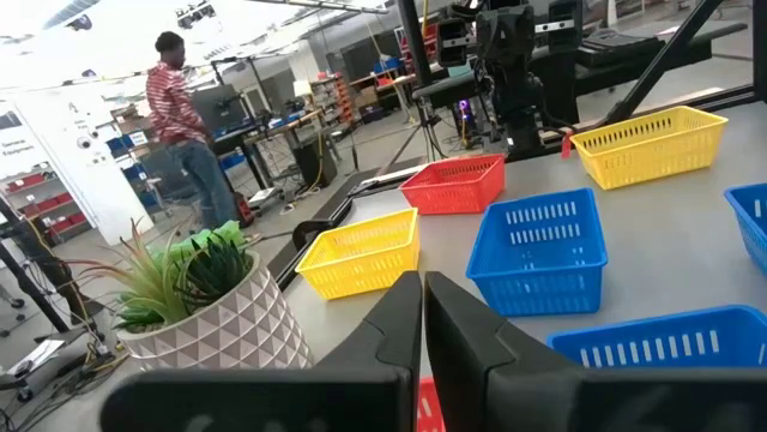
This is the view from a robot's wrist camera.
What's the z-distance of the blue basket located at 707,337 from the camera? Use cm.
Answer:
Roughly 26.4 cm
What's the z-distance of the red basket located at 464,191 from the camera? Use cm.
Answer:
Roughly 60.4 cm
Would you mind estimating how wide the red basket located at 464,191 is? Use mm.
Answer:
Roughly 169 mm
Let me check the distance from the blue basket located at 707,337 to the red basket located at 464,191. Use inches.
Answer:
Roughly 14.8 in
